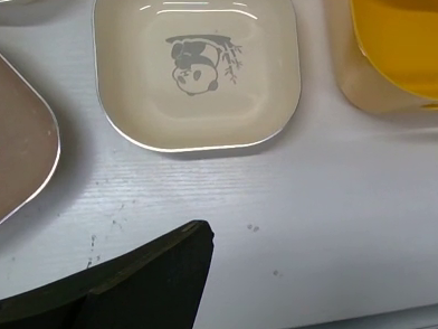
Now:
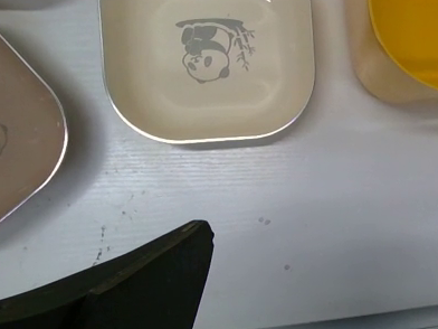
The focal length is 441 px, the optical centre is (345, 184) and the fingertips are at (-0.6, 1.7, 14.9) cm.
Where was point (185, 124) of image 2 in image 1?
[175, 134]
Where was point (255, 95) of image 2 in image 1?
[242, 107]
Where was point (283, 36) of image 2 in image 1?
[269, 51]
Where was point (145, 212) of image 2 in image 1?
[136, 221]
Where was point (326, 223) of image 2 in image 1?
[313, 229]
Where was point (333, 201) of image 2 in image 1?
[319, 208]
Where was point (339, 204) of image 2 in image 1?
[325, 210]
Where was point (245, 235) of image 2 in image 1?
[234, 242]
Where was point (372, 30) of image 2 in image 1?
[356, 44]
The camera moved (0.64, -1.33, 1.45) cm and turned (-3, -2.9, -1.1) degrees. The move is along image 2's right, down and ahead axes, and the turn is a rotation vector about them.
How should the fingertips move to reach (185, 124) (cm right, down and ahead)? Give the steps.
In image 1: (175, 134)
Lens distortion: small
Corrected for the turn = (175, 134) rotated by (3, 2.9, 1.1) degrees = (200, 109)
Shift in x = 200 − 185 = 15 px
Pixels from centre = 200 − 345 = -145 px
Depth = (focal length × move right − pixels from centre × move ahead) ÷ shift = (441 × 0.64 − (-145) × 1.45) ÷ 15 = (282.24 − (-210.25)) ÷ 15 = 492.49 ÷ 15 = 32.8 cm
Right of the camera = (x − centre x) × depth ÷ focal length = (185 − 345) × 32.8 ÷ 441 = -11.9 cm
Down from the camera = (y − centre y) × depth ÷ focal length = (124 − 184) × 32.8 ÷ 441 = -4.5 cm
From the fingertips = (right, down, depth) − fingertips = (-11.9, -4.5, 32.8) − (-0.6, 1.7, 14.9) = (-11.3, -6.2, 17.9) cm
Would closing now pinch that exact spot? no
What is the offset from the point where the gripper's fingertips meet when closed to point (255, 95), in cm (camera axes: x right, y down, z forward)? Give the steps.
In image 1: (242, 107)
Lens distortion: small
Corrected for the turn = (242, 107) rotated by (3, 2.9, 1.1) degrees = (266, 82)
Shift in y = 82 − 95 = -13 px
Pixels from centre = 82 − 184 = -102 px
Depth = (focal length × move down − pixels from centre × move ahead) ÷ shift = (441 × (-1.33) − (-102) × 1.45) ÷ (-13) = (-586.53 − (-147.9)) ÷ (-13) = -438.63 ÷ (-13) = 33.7 cm
Right of the camera = (x − centre x) × depth ÷ focal length = (255 − 345) × 33.7 ÷ 441 = -6.9 cm
Down from the camera = (y − centre y) × depth ÷ focal length = (95 − 184) × 33.7 ÷ 441 = -6.8 cm
From the fingertips = (right, down, depth) − fingertips = (-6.9, -6.8, 33.7) − (-0.6, 1.7, 14.9) = (-6.3, -8.5, 18.8) cm
Would closing now pinch that exact spot? no
